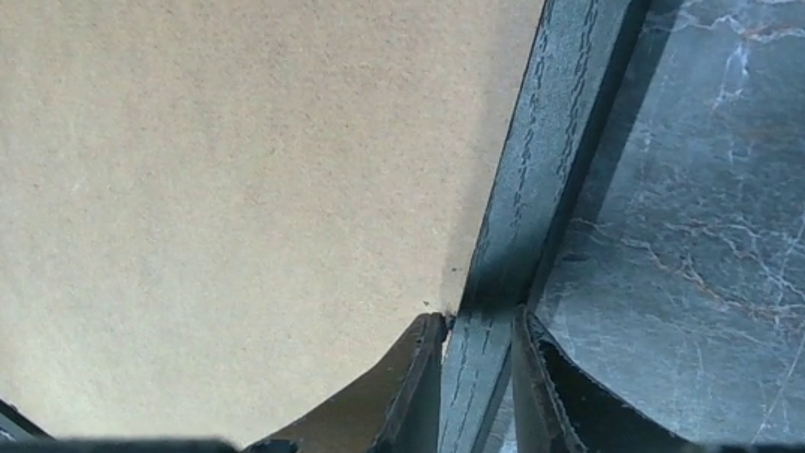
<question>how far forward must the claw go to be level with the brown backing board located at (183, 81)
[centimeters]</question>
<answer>5.9cm.</answer>
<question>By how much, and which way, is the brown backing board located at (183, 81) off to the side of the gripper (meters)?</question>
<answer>Left 0.076m.</answer>
